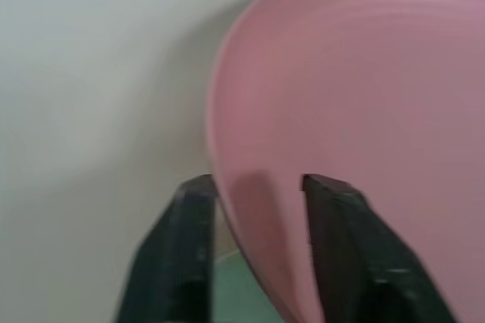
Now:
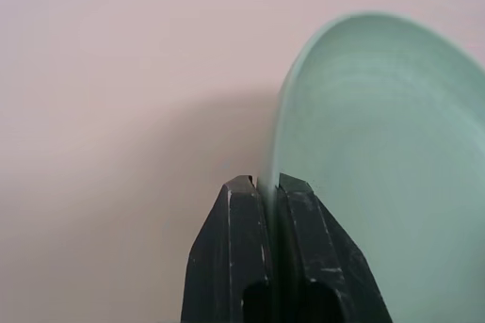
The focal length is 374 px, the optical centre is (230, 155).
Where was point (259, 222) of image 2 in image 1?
on the gripper
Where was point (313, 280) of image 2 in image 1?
on the gripper
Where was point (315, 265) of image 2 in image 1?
on the gripper
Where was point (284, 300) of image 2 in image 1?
on the gripper
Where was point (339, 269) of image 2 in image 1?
on the gripper
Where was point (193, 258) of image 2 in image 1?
on the gripper
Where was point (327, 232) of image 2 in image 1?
on the gripper
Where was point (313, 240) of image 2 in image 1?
on the gripper
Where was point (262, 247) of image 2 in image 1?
on the gripper
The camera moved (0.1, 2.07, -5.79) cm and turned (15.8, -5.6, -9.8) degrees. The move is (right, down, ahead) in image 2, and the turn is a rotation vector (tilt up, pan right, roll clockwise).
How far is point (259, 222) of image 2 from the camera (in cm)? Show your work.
In image 1: it moves with the camera, so can't triangulate
Depth ≈ 7.2 cm
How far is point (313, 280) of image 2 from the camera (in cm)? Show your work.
In image 1: it moves with the camera, so can't triangulate
Depth ≈ 6.2 cm
